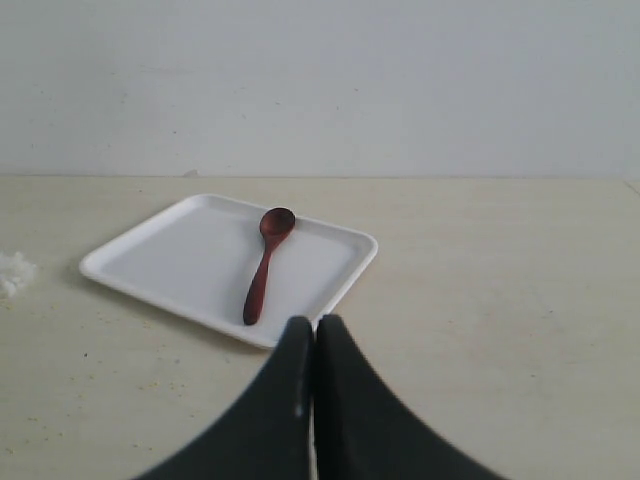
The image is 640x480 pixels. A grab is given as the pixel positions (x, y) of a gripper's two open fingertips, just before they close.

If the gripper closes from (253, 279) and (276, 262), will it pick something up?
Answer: No

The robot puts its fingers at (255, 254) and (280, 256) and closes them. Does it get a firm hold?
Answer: Yes

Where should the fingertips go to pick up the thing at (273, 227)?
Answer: [[251, 263], [281, 264]]

